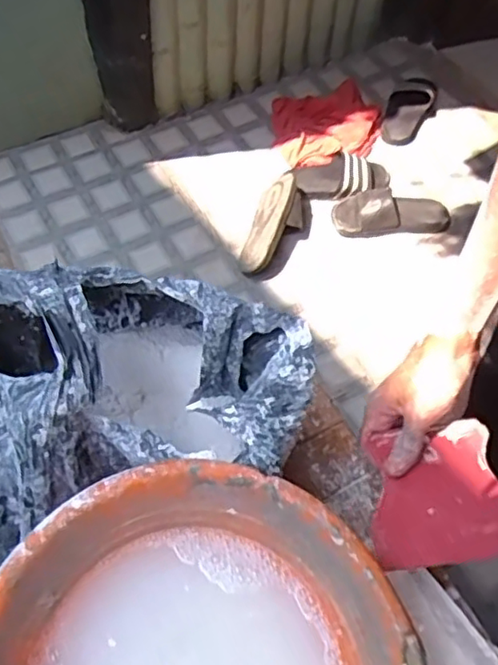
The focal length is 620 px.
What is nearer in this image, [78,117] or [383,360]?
[383,360]

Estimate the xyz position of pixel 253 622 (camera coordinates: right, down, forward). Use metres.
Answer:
(0.003, 0.209, 0.472)

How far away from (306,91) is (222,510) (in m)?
1.349

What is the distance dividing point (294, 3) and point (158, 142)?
1.509 ft

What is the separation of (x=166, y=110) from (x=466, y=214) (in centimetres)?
75.3

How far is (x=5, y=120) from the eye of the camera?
4.369 feet

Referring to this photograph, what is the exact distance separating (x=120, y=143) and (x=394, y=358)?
2.660 ft

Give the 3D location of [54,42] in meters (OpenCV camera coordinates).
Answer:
(-0.420, -0.626, 1.278)

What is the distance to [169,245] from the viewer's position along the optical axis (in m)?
1.328

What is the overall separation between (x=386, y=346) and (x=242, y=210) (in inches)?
17.20

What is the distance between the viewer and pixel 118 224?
1.341 metres

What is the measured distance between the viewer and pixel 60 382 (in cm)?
38.6

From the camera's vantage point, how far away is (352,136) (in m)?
1.496

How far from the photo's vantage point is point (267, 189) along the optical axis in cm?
140.1

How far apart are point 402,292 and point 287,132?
0.509 m

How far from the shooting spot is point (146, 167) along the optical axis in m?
1.437

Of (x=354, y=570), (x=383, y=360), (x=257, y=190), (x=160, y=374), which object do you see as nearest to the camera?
(x=354, y=570)

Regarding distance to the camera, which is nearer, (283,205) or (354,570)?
(354,570)

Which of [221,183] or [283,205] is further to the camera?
[221,183]

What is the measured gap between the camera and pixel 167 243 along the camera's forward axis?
1330 mm

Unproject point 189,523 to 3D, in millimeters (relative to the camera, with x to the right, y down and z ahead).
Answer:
(-46, 144, 486)

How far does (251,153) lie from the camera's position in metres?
1.474

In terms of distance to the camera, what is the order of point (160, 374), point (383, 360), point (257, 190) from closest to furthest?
1. point (160, 374)
2. point (383, 360)
3. point (257, 190)
